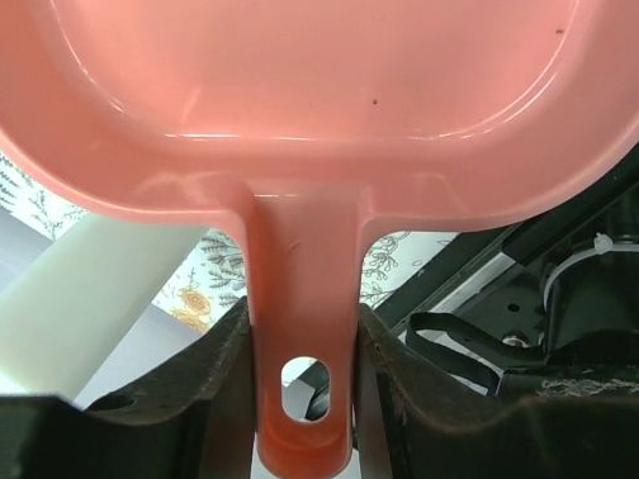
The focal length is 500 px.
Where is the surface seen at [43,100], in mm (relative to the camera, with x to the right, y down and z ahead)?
(-62, -31, 110)

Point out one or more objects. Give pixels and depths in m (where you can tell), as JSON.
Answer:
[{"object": "handle", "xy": [302, 371]}, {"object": "empty pan", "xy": [321, 67], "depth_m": 0.117}]

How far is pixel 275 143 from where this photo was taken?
124 mm

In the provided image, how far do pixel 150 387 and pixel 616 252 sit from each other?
7.99 inches

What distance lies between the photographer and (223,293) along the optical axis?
0.378 m

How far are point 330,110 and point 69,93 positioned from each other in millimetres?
62

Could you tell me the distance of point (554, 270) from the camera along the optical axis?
9.37 inches

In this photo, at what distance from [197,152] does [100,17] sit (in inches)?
1.44

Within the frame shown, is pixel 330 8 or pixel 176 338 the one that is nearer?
pixel 330 8

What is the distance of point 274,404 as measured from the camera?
129 mm

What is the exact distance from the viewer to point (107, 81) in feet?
0.391

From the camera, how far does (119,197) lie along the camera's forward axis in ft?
0.347

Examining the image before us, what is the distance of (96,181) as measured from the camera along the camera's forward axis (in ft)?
0.353

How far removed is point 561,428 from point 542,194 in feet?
0.249

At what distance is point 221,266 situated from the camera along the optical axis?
0.356 metres

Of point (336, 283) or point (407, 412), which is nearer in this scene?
point (407, 412)

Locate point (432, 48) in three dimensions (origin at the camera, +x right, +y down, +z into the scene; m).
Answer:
(0.026, -0.044, 0.114)

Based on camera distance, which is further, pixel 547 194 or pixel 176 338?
pixel 176 338
